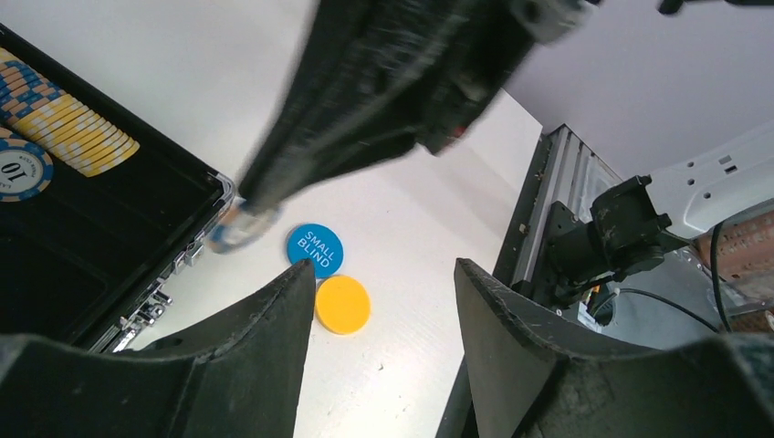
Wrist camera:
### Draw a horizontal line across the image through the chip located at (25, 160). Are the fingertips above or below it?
below

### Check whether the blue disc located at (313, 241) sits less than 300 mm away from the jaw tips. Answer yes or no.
yes

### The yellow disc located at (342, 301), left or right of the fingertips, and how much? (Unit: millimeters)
left: 37 mm

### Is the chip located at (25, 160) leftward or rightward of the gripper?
left

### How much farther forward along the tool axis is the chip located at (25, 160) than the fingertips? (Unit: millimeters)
about 98 mm

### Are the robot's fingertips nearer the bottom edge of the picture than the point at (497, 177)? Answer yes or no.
yes

